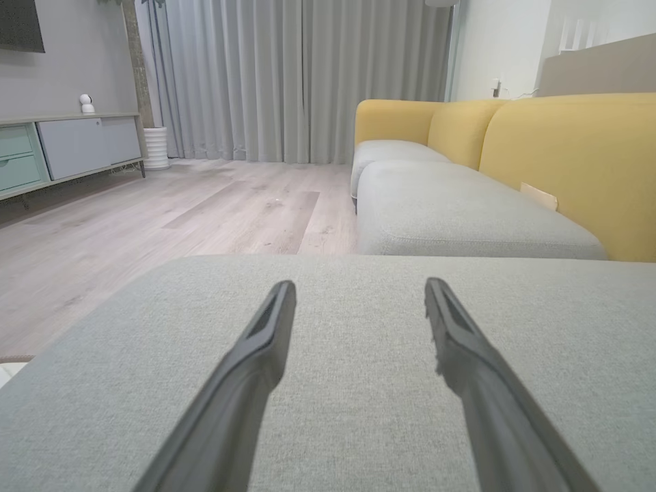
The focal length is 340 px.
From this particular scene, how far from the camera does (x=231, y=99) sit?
3758 millimetres

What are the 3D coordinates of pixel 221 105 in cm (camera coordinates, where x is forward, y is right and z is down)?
(378.8, -115.1, -153.2)

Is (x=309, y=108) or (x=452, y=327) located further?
(x=309, y=108)

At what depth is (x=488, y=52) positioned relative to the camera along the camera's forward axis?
94.09 inches

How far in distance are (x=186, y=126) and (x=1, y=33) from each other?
1.993m

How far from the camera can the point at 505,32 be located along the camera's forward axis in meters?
2.103

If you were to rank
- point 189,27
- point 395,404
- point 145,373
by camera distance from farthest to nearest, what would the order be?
point 189,27 → point 145,373 → point 395,404

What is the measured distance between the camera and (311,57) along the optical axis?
3.548 m

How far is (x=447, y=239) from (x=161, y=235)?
1.419 meters

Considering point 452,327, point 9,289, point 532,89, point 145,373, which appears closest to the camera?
point 452,327

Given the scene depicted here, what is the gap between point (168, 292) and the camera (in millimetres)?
436

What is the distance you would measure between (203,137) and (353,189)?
104.22 inches

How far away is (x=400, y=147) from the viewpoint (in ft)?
7.442

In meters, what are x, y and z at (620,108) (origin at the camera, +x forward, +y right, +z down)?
(0.778, 0.745, -0.355)

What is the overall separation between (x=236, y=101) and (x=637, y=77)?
11.664ft

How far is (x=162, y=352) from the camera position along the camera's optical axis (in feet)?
1.056

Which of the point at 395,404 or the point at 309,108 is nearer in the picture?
the point at 395,404

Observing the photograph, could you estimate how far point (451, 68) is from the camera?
336.8cm

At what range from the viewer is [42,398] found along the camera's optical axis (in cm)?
28.1

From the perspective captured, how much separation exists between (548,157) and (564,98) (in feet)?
0.799

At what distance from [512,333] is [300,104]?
3779 millimetres

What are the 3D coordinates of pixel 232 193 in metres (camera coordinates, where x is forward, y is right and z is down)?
(2.492, -0.683, -0.382)

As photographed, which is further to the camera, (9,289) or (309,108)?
(309,108)
